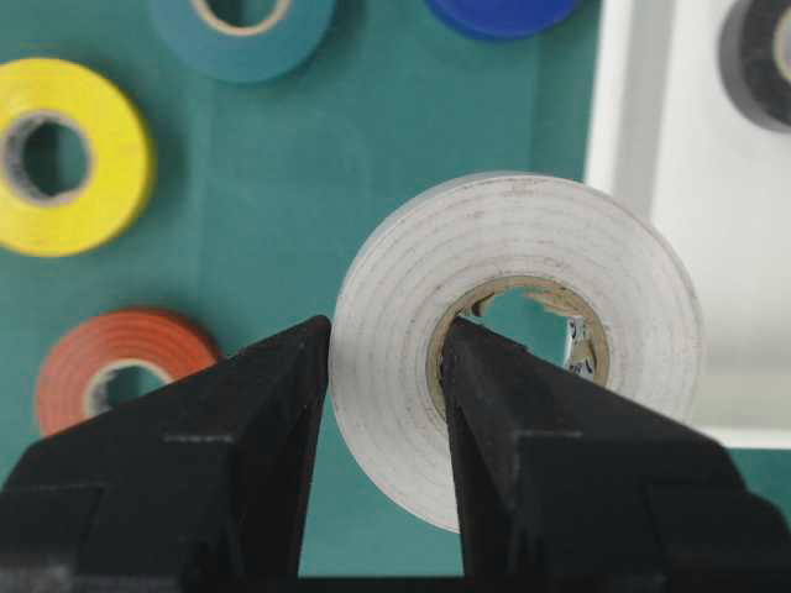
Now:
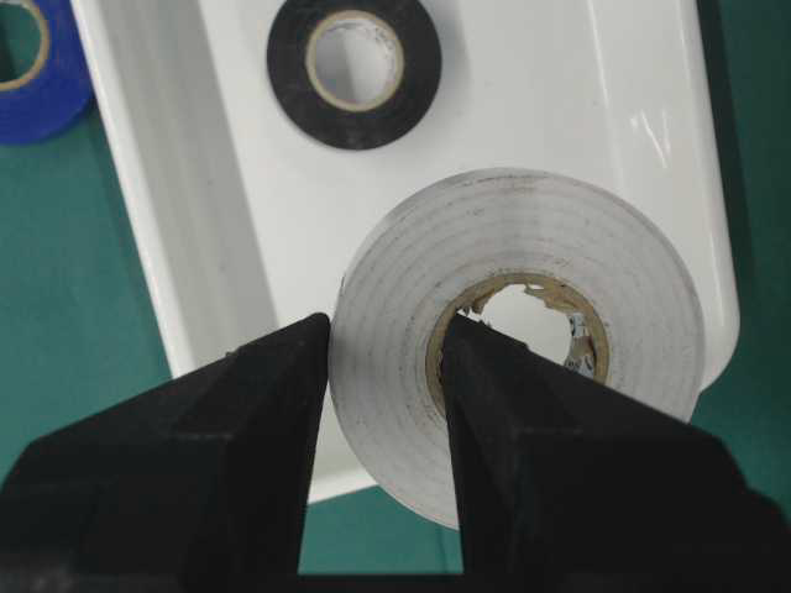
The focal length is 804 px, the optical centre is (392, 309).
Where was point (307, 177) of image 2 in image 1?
[717, 141]
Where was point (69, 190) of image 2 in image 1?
[501, 92]
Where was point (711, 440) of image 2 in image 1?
on the gripper
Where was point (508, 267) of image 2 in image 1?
moved
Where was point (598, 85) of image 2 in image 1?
out of view
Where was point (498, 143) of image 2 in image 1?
out of view
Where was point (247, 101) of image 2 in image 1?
[690, 54]
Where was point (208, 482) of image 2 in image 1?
on the gripper
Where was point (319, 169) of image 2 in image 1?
[730, 137]
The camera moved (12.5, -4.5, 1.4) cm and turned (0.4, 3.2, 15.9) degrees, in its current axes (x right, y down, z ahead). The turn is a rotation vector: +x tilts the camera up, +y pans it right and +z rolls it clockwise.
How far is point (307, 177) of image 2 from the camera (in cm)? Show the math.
Match in image 1: (717, 141)
Lens distortion: small
Without the rotation = (717, 141) rotated by (-0.4, -3.2, -15.9) degrees = (610, 75)
Disparity in x = 610 - 307 = 303 px
Pixels from centre = 610 - 392 = 218 px
Depth = (focal length * move right - pixels from centre * move ahead) / disparity = (804 * 12.5 - 218 * 1.4) / 303 = (10050 - 305.2) / 303 = 9744.8 / 303 = 32.2 cm
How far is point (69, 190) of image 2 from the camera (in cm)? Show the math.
Match in image 1: (501, 92)
Lens distortion: small
Without the rotation = (501, 92) rotated by (-0.4, -3.2, -15.9) degrees = (394, 84)
Disparity in x = 394 - 69 = 325 px
Pixels from centre = 394 - 392 = 2 px
Depth = (focal length * move right - pixels from centre * move ahead) / disparity = (804 * 12.5 - 2 * 1.4) / 325 = (10050 - 2.8) / 325 = 10047.2 / 325 = 30.9 cm
